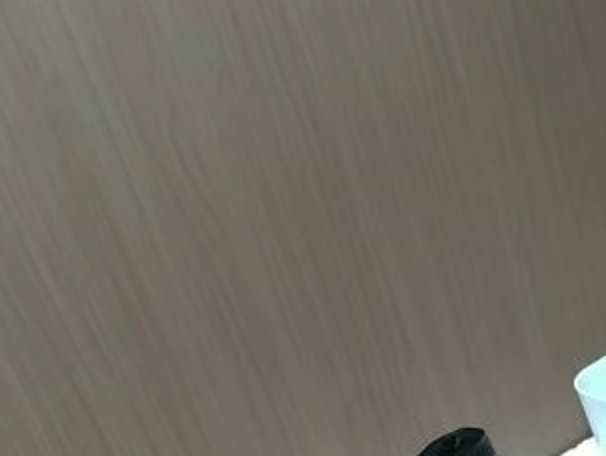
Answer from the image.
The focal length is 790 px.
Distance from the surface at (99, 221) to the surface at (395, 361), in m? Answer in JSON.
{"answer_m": 0.239}
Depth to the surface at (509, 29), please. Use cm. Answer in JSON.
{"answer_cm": 62.1}
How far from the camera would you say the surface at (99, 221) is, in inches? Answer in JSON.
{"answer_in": 20.0}
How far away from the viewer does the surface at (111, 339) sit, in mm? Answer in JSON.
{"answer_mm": 511}
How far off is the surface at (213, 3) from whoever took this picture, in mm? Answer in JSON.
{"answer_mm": 532}
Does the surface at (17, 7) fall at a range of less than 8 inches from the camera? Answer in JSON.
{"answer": false}
